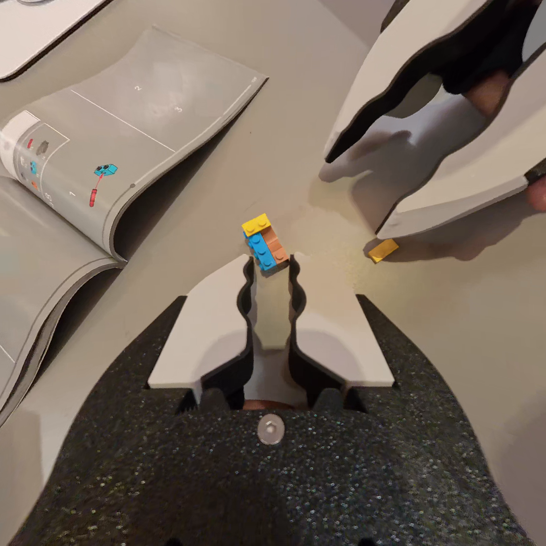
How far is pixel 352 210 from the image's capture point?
0.489ft

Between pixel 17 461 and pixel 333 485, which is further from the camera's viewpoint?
pixel 17 461

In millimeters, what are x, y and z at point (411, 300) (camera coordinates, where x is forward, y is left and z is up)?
(134, -81, -16)

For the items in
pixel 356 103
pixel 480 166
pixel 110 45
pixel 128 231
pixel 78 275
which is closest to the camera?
pixel 480 166

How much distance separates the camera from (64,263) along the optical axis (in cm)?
14.5

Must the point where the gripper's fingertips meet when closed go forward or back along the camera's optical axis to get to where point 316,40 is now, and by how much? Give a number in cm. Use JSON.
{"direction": "forward", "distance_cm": 3.4}

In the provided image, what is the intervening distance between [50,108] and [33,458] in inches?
9.49

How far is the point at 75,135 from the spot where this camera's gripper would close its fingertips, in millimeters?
162

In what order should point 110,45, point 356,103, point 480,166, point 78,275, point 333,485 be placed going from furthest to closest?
point 110,45, point 78,275, point 356,103, point 480,166, point 333,485

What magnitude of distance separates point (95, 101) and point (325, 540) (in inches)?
10.46

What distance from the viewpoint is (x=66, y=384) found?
6.04 inches

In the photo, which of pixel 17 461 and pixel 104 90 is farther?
pixel 104 90

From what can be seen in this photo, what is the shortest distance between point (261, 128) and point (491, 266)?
0.570 feet

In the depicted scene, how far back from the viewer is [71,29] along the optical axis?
22.0cm

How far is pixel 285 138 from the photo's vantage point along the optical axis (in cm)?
16.6

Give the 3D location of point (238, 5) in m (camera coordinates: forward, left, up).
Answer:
(0.196, 0.030, 0.229)

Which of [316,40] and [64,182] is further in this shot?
[316,40]

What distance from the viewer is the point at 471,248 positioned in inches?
5.28

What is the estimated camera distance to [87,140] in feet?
0.518

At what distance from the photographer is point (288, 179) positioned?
0.160 metres

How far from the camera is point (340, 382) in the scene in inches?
2.49

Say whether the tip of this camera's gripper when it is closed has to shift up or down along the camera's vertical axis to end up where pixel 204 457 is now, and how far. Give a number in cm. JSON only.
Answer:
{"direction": "down", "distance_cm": 4.6}

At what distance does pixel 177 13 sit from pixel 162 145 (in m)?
0.151

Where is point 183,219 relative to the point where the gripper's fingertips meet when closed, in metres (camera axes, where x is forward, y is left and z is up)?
(0.021, 0.064, 0.029)

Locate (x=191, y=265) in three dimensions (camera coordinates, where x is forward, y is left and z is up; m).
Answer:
(0.158, 0.056, 0.005)

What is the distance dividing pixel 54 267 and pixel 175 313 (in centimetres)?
11.8

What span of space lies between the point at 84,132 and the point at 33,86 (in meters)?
0.130
